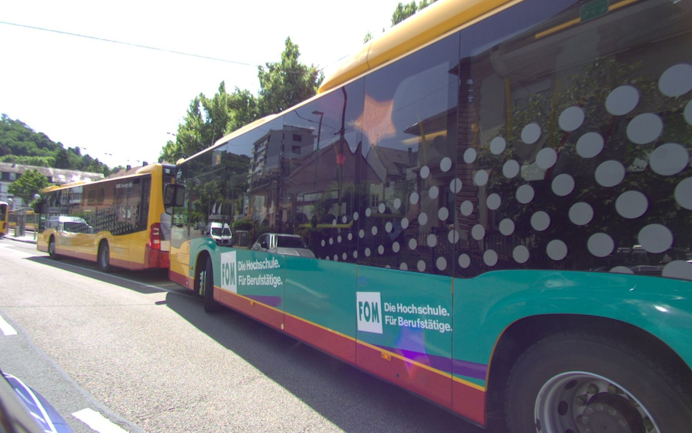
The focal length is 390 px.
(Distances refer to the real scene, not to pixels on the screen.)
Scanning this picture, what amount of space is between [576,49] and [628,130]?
493mm

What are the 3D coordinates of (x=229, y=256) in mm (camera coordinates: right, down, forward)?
(-1676, 558, 5586)

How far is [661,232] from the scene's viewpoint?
1658 mm

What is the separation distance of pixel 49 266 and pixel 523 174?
1309 centimetres

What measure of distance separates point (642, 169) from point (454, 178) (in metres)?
1.02

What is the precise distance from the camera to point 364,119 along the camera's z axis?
333cm

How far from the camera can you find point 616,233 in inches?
68.7

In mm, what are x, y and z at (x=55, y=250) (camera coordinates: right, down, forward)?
(-11593, 1296, 15485)

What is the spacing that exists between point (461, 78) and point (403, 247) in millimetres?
3578

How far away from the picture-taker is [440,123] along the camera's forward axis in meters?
4.86

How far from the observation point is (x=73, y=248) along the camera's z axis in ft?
45.1

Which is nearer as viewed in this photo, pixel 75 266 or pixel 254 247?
pixel 254 247

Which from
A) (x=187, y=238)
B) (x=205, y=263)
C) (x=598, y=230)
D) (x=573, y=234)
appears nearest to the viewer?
(x=598, y=230)

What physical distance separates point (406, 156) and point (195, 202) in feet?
13.4

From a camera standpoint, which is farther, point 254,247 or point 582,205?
point 254,247

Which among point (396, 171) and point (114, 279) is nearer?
point (396, 171)

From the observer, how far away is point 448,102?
4.25 metres

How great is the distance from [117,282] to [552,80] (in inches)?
363

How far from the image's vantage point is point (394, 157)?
6134mm

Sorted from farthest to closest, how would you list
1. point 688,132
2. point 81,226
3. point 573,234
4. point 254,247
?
point 81,226, point 254,247, point 573,234, point 688,132

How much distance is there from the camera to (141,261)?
9.96 meters

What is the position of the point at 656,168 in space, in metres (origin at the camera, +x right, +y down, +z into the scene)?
(1.37, -0.20, 1.70)

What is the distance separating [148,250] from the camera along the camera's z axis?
9.70 metres
